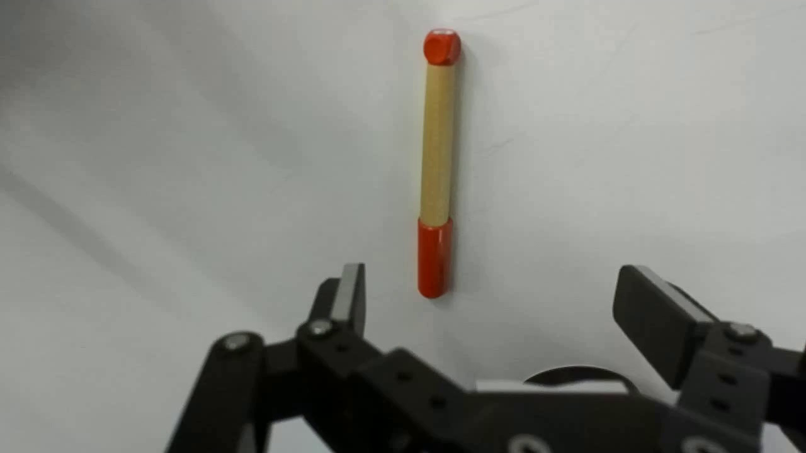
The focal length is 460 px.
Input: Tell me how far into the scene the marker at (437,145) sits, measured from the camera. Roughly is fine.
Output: 0.19 meters
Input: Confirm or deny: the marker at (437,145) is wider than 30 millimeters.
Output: No
